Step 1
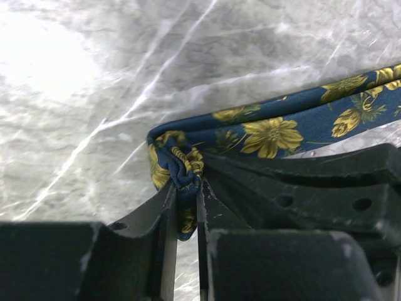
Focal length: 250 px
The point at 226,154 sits 16.3 cm from the camera.
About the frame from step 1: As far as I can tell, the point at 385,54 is 17.8 cm from the camera.
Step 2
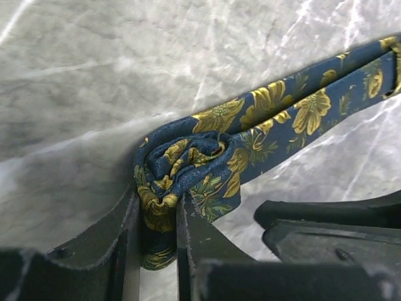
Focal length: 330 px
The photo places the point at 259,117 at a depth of 20.1 cm.
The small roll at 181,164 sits 14.6 cm from the camera.
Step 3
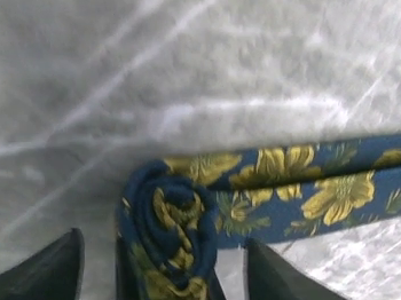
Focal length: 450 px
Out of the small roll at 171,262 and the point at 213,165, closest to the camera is the small roll at 171,262.
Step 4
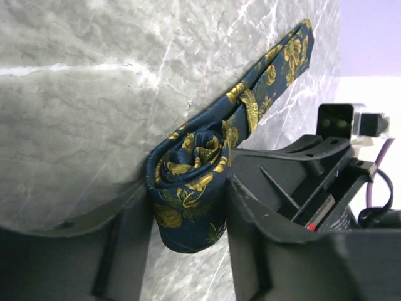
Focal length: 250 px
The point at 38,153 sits 9.8 cm from the camera.
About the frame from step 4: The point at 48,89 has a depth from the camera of 9.6 cm.
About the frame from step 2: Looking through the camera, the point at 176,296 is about 19.7 cm away.
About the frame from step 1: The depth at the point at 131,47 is 13.7 cm.
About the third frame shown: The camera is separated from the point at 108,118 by 16.4 cm.
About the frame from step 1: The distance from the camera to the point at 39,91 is 13.8 cm.
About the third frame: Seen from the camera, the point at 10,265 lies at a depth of 17.5 cm.
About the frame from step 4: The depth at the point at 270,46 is 26.1 cm.
